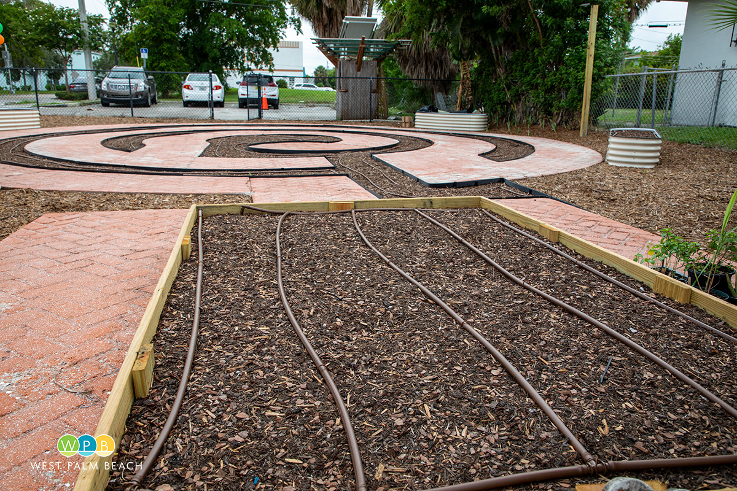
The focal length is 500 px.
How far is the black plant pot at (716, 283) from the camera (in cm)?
322.7
